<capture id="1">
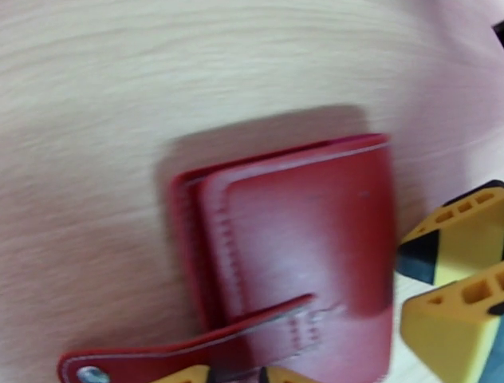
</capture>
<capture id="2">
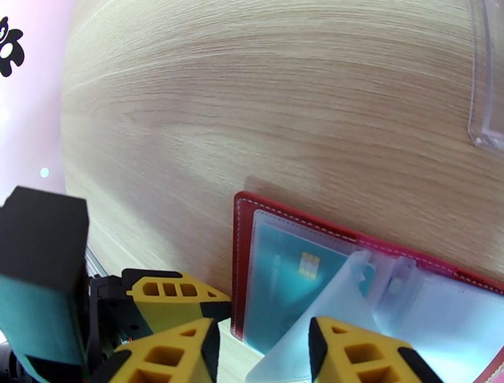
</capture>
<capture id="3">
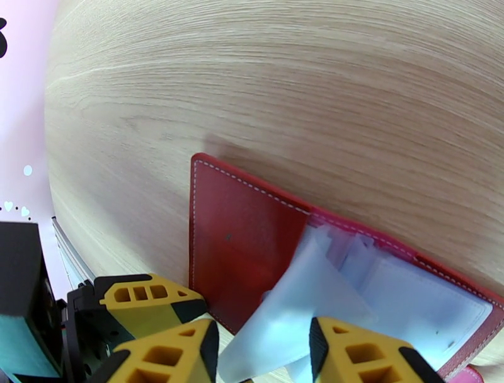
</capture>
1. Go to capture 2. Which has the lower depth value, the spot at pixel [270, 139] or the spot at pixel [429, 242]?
the spot at pixel [429, 242]
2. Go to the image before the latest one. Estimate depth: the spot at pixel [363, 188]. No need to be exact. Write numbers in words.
ninety-three millimetres
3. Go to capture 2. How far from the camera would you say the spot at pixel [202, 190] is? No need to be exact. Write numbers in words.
one hundred forty-eight millimetres
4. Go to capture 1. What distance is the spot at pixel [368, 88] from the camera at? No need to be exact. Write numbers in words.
one hundred twenty-four millimetres
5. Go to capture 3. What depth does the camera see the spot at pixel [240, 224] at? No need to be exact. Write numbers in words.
one hundred fourteen millimetres
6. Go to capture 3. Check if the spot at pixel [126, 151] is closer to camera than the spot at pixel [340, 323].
no
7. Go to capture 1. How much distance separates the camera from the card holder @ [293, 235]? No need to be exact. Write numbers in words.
ninety-three millimetres
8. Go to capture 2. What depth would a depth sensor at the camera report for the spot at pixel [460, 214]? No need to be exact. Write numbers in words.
seventy-two millimetres
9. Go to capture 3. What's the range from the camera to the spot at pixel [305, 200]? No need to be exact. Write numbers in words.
one hundred two millimetres
